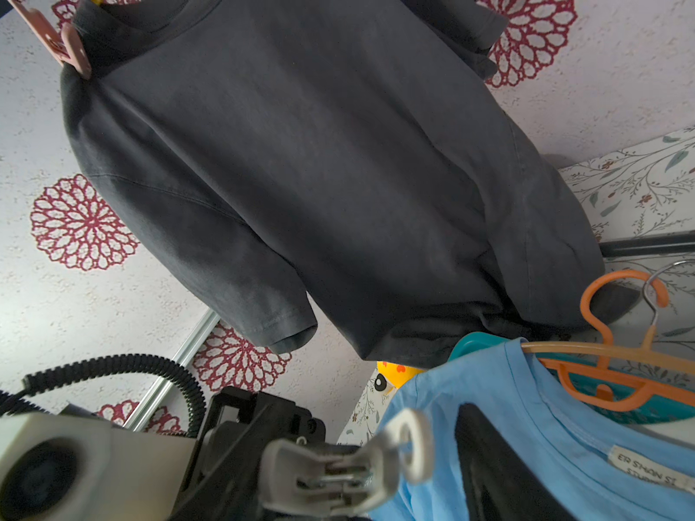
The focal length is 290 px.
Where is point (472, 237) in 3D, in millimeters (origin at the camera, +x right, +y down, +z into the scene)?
(171, -29, 382)

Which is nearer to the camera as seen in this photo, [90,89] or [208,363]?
[90,89]

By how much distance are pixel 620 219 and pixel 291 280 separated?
452 millimetres

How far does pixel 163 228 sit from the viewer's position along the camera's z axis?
0.944 feet

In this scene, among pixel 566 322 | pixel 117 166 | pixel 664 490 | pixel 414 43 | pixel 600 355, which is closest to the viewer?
pixel 664 490

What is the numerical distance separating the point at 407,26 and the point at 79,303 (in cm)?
68.9

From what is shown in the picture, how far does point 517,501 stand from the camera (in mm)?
58

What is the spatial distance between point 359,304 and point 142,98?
301mm

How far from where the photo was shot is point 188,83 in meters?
0.30

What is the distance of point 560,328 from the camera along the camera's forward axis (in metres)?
0.35

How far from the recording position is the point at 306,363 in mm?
711

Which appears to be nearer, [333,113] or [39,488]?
[39,488]

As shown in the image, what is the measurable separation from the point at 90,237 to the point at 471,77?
692 mm

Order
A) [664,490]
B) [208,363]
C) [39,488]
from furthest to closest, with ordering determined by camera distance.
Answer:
1. [208,363]
2. [664,490]
3. [39,488]

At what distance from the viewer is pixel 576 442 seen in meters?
0.20

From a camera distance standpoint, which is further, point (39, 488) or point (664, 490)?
point (664, 490)

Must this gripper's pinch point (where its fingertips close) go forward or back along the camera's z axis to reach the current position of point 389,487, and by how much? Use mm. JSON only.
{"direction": "back", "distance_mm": 18}

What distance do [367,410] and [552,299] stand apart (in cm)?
43.8

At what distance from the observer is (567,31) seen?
39.2 centimetres

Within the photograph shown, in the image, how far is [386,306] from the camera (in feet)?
1.30

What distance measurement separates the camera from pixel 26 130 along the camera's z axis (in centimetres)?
55.9

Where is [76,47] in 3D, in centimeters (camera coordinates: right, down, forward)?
(-22.3, -16.4, 25.8)

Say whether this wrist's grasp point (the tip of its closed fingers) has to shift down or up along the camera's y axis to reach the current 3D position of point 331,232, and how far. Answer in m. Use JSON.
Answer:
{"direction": "up", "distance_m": 0.081}

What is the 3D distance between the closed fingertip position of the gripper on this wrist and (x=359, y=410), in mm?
618

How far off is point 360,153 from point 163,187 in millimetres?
198

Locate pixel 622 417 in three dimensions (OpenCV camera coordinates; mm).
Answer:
(200, 107, 197)

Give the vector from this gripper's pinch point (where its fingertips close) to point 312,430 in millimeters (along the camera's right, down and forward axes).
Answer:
(-29, 45, 82)
